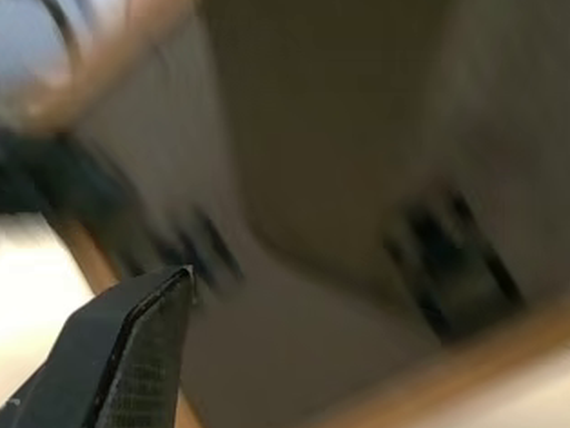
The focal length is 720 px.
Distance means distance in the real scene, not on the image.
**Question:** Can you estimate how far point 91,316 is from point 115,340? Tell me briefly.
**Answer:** Estimated: 7 millimeters.

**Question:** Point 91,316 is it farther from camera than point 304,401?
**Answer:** no

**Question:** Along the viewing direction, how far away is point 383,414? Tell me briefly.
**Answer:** 180 millimeters from the camera.

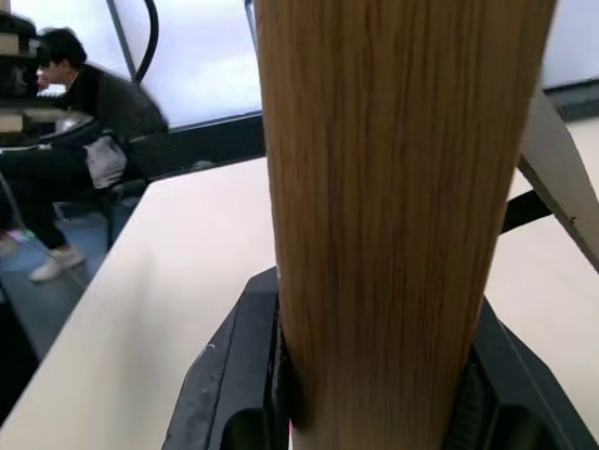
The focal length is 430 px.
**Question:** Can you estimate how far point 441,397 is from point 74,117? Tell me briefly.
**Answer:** Estimated: 239 millimeters.

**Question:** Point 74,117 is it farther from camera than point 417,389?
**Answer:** yes

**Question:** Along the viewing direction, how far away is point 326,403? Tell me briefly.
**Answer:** 67 millimeters from the camera.

